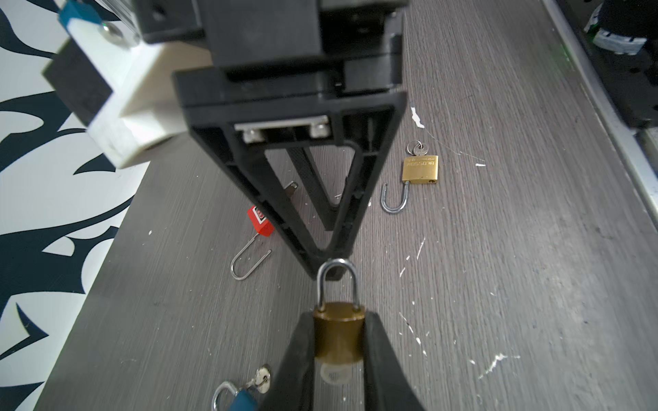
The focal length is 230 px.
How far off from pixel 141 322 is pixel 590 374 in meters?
0.476

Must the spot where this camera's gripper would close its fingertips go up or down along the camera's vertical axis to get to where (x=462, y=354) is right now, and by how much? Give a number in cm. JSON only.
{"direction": "down", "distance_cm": 6.3}

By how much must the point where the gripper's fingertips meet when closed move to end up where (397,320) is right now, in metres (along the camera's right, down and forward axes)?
(0.053, 0.052, 0.108)

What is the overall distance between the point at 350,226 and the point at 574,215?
203 mm

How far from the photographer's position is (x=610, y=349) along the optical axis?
0.150 meters

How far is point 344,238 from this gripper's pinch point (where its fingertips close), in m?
0.035

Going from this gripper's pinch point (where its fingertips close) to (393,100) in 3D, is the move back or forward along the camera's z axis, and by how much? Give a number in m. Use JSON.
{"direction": "back", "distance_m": 0.030}

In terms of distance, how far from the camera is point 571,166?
0.198 m

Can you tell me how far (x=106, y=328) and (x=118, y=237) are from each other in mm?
159

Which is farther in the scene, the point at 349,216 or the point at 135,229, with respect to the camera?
the point at 135,229

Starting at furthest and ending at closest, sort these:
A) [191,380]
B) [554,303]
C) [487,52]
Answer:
[487,52]
[191,380]
[554,303]

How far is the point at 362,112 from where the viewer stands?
6.7cm

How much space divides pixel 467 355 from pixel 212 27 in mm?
233

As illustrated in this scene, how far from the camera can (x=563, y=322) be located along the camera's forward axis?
6.41 inches

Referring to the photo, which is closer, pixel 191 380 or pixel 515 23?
pixel 191 380

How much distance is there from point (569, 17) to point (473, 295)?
0.991 ft

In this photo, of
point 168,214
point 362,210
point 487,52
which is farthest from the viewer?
point 168,214

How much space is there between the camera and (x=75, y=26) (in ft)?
0.268

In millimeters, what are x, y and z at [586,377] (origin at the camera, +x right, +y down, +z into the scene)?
(161, 111, 149)

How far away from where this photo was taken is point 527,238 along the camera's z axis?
190mm

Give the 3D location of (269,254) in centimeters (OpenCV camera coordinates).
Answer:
(-8.4, 6.7, 28.3)

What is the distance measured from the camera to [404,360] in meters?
0.189

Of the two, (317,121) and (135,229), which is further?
(135,229)

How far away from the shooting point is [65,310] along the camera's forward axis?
0.406 meters

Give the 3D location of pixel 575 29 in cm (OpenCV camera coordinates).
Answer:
(25.1, -16.5, 24.2)

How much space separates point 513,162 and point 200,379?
1.265 ft

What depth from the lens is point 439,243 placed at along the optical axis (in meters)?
0.214
